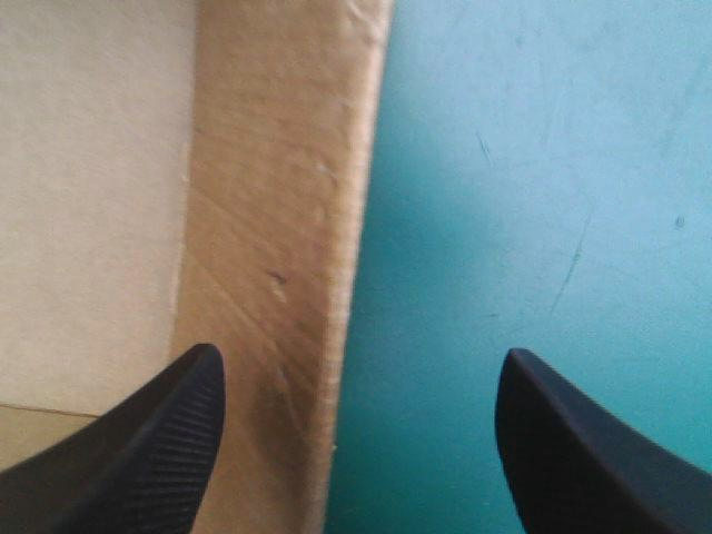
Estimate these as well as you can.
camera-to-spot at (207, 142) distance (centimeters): 18.6
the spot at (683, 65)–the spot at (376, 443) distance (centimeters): 17.6
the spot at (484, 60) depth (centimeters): 19.0
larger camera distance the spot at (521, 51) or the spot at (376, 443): spot at (376, 443)
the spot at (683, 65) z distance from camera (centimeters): 18.6
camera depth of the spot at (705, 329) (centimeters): 20.3
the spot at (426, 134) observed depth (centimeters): 19.5
